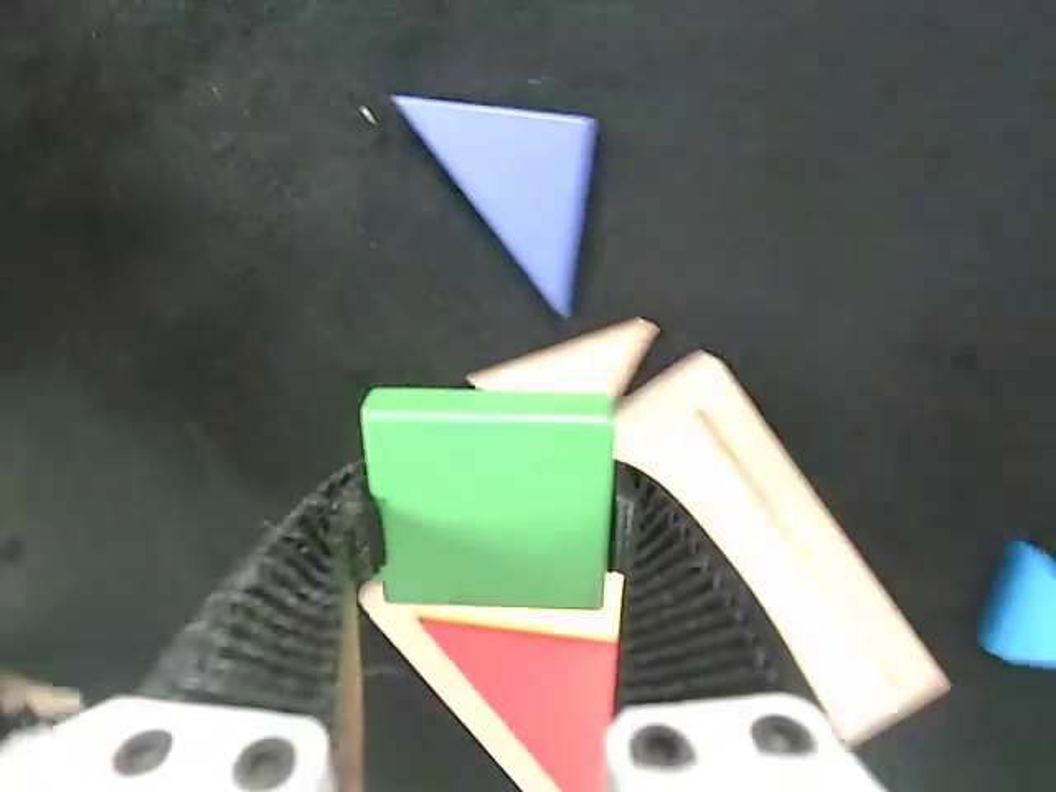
- What's the minimum gripper opening that fits around the green square?
[1] 1.5 inches
[2] 2.8 inches
- [1]
- Between the darker blue triangle at (1017,627) and the green square, what's closest to the camera?
[1] the green square
[2] the darker blue triangle
- [1]
